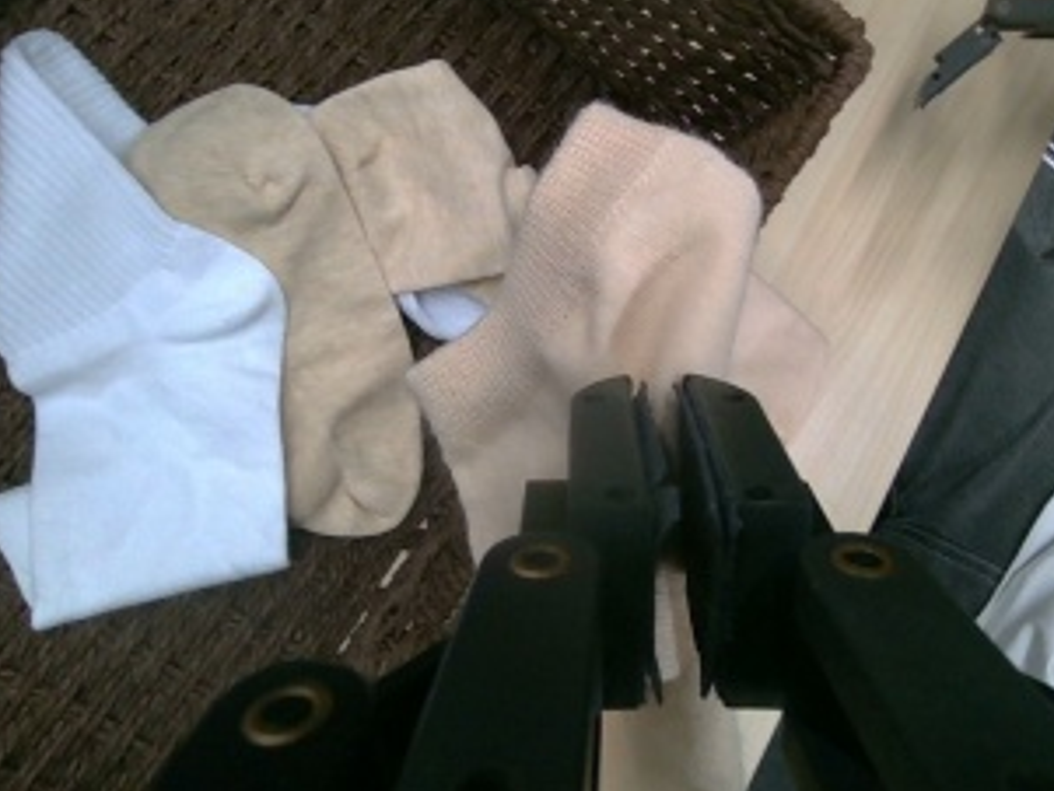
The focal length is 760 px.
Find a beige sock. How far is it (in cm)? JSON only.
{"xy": [232, 162], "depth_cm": 25.9}
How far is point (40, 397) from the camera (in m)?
0.25
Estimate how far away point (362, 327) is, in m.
0.29
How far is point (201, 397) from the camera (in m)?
0.26
